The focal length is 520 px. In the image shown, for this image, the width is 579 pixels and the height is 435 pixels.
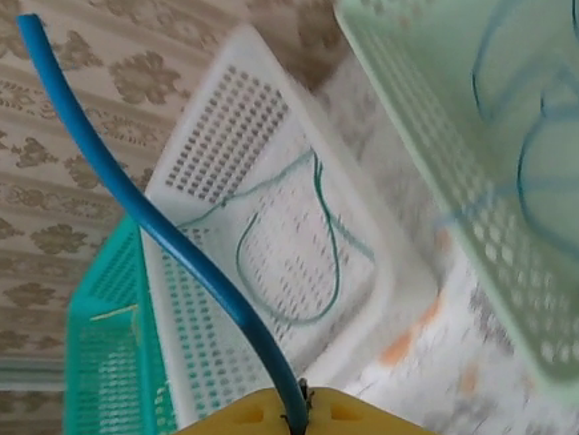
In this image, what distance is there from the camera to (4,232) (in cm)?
65.6

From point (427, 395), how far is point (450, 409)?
0.068 ft

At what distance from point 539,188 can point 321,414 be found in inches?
12.01

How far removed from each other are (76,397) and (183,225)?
0.297 m

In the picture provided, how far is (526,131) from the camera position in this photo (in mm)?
352

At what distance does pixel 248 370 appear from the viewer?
1.710 ft

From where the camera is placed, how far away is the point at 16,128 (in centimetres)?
54.1

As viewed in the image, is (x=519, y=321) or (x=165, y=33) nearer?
(x=519, y=321)

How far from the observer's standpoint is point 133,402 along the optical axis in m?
0.730

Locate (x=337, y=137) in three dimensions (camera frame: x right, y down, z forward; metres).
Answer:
(0.046, -0.077, 0.504)

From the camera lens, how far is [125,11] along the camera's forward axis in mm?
474

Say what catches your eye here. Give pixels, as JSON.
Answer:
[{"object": "coiled cable", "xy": [325, 212]}]

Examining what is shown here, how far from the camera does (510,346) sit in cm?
33.5

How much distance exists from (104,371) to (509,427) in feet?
1.918

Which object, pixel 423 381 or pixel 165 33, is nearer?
pixel 423 381

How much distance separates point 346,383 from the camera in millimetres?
435

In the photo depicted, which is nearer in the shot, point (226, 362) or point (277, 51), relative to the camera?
point (226, 362)

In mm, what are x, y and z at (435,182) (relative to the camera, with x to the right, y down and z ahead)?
(86, -20, 305)
